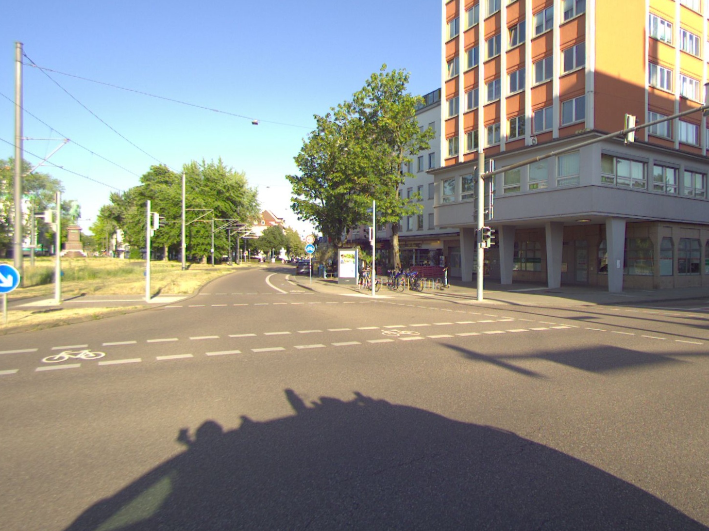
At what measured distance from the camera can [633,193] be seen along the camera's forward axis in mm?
25223

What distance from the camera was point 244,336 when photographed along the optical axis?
930cm

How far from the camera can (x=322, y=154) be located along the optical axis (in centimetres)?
4020

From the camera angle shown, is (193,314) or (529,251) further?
(529,251)

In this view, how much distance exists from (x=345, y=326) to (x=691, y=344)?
684cm

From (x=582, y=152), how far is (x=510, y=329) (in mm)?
17840

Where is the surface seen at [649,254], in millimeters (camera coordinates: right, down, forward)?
(18204, -654, 28452)

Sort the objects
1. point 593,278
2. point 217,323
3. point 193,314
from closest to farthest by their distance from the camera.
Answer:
point 217,323
point 193,314
point 593,278

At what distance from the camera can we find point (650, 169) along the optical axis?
26138 millimetres

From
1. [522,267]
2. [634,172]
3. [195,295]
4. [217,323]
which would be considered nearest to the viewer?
[217,323]

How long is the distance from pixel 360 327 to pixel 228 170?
7027 cm

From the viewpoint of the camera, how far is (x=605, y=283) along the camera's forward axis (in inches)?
1177

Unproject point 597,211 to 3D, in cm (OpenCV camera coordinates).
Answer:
(1287, -277, 2459)

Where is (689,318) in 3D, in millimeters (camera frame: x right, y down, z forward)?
(9418, 1434, 12876)

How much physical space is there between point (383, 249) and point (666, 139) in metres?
32.8

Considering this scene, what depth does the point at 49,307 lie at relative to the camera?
1488 cm

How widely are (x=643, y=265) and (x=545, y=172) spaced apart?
904cm

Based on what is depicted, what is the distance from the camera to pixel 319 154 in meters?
39.9

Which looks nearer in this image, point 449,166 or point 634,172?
point 634,172

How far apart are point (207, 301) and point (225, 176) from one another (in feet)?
203

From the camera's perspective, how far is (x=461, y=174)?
1303 inches

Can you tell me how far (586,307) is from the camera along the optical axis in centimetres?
1677

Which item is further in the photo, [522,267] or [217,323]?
[522,267]
